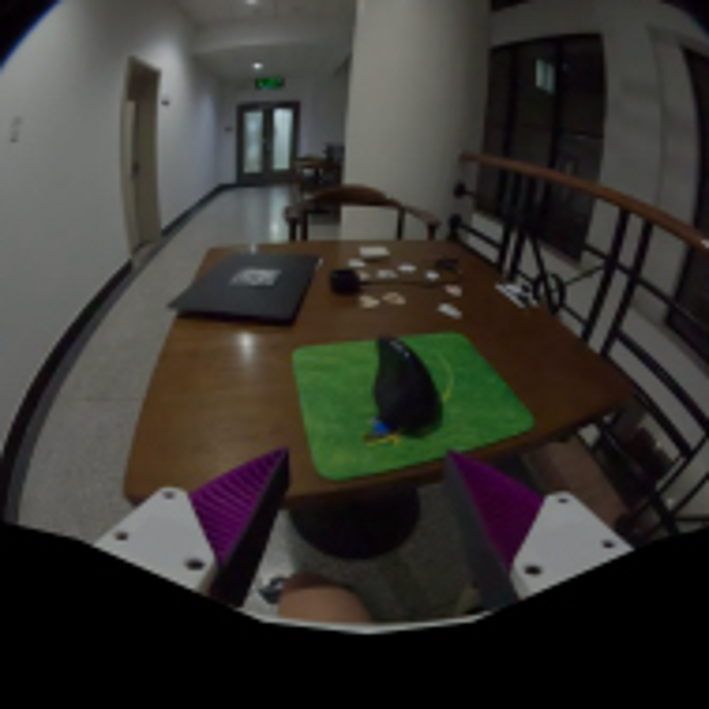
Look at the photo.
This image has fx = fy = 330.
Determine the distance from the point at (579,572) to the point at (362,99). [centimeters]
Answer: Approx. 200.8 cm
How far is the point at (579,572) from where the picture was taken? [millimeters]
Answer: Approx. 54 mm
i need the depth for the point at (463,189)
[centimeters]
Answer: Approx. 156.5 cm
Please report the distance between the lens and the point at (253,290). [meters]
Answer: Approx. 0.552 m
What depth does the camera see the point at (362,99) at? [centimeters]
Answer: Approx. 141.9 cm
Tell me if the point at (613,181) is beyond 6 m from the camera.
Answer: No
